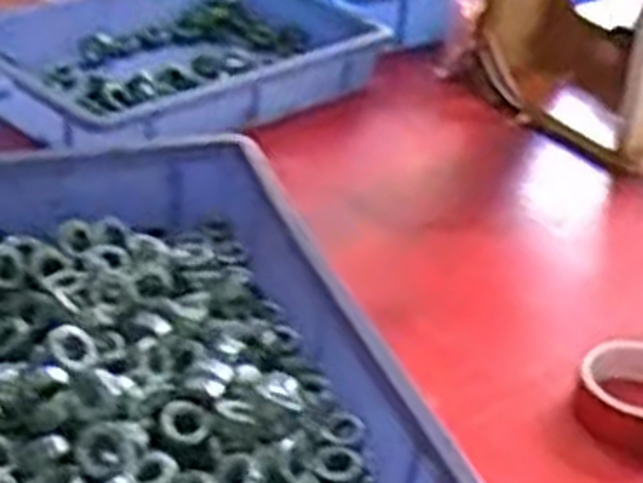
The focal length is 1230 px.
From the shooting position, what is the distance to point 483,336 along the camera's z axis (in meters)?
0.965

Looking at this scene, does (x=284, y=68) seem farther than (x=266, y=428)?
Yes

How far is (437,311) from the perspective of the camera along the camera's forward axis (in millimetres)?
975

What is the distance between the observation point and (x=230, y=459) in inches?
27.11

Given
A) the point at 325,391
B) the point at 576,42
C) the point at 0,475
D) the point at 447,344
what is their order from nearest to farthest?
the point at 0,475 < the point at 325,391 < the point at 447,344 < the point at 576,42

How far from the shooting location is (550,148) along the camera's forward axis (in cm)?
122.1

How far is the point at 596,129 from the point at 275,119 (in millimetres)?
383

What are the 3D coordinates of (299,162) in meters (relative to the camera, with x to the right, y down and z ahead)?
(-0.020, -0.072, 1.135)

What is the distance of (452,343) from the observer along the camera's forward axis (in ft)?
3.134

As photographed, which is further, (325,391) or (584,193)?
(584,193)

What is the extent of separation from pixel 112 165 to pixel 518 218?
13.97 inches

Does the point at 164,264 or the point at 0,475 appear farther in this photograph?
the point at 164,264

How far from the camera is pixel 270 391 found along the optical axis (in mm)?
712

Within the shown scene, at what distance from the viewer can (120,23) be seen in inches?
51.42

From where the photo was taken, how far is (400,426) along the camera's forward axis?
71.4cm

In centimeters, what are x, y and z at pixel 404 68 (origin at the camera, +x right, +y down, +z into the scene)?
(8.3, -17.3, 124.4)

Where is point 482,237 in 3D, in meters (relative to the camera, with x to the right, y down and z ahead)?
(0.136, -0.004, 1.036)

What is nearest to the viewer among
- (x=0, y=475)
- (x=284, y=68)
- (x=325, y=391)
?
(x=0, y=475)

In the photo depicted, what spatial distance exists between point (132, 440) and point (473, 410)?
0.783ft

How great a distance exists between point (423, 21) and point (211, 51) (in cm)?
22.3

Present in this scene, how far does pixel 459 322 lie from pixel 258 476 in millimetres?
343

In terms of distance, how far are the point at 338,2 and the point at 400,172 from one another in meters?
0.189

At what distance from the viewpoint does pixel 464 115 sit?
1.244 meters
